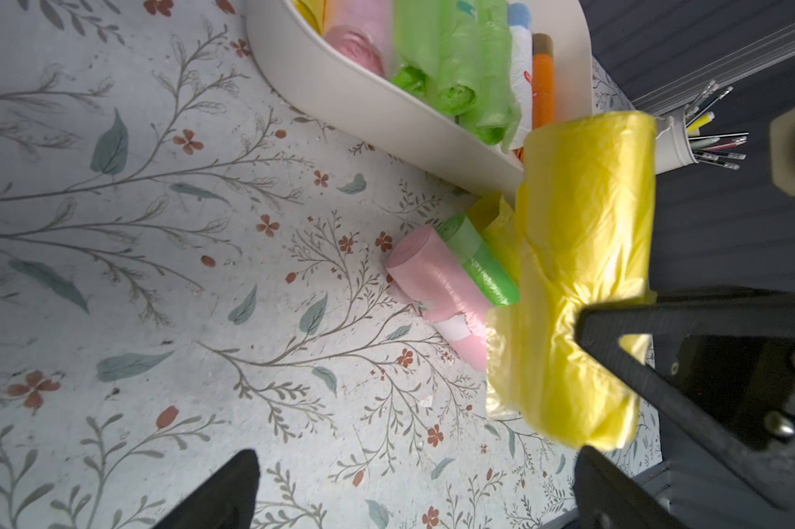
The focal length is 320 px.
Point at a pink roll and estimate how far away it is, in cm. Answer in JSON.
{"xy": [425, 270], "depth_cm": 24.1}
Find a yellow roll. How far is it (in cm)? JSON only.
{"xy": [586, 196], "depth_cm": 12.1}
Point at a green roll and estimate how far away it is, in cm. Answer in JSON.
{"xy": [457, 231], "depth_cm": 27.7}
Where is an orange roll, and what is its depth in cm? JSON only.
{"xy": [542, 44], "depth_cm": 39.2}
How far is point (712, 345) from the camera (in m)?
0.14
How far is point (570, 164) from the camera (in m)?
0.12
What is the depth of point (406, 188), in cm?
29.4
